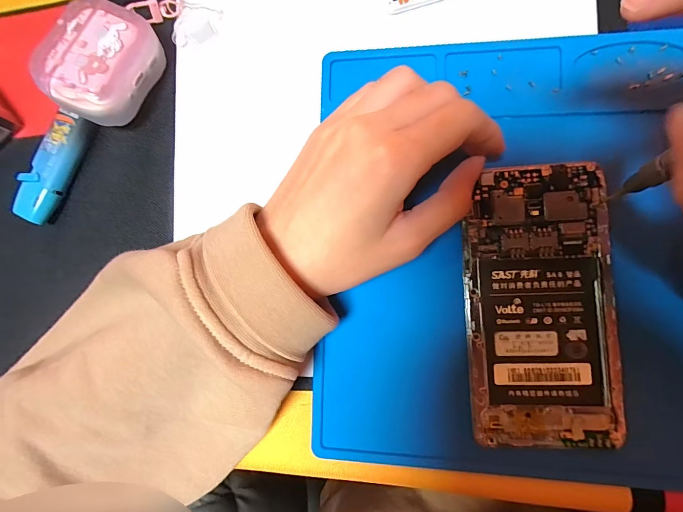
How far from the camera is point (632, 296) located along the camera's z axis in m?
0.179

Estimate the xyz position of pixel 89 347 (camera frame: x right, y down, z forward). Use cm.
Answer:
(-12.4, 4.5, 17.3)

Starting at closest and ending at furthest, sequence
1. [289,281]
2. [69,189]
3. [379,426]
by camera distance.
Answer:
[289,281], [379,426], [69,189]

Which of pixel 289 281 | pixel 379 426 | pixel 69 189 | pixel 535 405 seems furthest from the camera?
pixel 69 189

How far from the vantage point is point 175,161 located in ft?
0.722

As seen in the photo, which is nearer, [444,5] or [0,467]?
[0,467]

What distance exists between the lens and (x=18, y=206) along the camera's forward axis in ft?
0.709

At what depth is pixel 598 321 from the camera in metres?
0.176

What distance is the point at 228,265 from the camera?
15.0 cm

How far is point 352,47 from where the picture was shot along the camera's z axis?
8.25 inches

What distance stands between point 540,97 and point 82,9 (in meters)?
0.256

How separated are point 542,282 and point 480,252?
35 millimetres

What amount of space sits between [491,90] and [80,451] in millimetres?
276

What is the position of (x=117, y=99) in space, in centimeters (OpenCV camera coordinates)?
(-12.4, -8.7, 20.1)

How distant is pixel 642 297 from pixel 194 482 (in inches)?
10.03

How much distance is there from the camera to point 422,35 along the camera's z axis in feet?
0.670

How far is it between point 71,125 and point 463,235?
0.781ft

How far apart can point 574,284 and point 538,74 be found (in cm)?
11.3

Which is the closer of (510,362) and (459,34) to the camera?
(510,362)

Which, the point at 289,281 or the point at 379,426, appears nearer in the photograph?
the point at 289,281

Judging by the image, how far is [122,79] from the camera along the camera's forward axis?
20.1 cm

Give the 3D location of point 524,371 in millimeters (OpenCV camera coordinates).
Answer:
(93, 59, 179)

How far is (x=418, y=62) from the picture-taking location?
20.3 cm
